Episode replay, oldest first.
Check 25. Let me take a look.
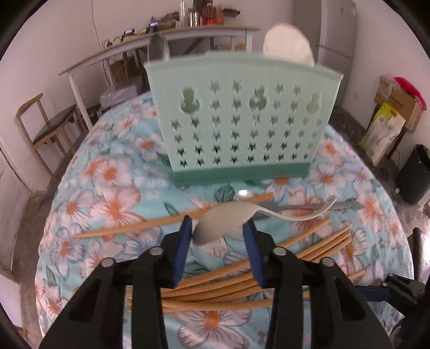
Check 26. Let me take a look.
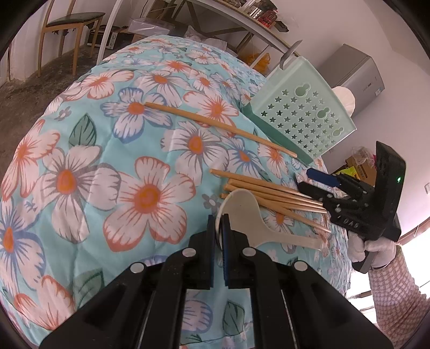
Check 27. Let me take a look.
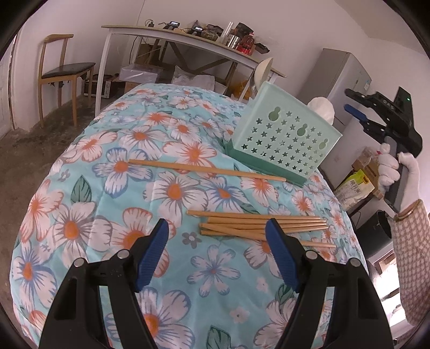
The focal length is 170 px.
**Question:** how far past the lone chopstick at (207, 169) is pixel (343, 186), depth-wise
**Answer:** Around 103 centimeters deeper.

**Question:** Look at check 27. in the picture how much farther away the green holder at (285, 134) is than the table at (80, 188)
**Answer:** It's 12 centimeters farther away.

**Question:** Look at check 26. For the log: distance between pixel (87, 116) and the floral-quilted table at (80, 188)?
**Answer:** 6 centimeters or so.

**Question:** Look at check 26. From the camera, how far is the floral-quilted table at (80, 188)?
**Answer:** It's about 8 centimeters away.

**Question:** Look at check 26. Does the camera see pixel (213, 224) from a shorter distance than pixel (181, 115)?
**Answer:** Yes

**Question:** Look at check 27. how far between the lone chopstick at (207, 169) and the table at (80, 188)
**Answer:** Just about 15 centimeters.

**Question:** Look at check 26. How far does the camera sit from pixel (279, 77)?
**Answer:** Pixel (279, 77) sits about 19 centimeters away.

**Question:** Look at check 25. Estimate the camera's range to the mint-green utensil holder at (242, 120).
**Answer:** The mint-green utensil holder at (242, 120) sits about 14 centimeters away.

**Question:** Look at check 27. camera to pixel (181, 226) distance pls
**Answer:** It's roughly 15 centimeters from the lens.

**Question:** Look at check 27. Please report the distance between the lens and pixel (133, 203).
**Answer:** About 14 centimeters from the camera.

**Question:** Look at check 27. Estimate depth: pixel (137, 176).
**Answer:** Estimated at 16 centimeters.

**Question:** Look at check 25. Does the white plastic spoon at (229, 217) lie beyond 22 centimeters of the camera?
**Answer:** No

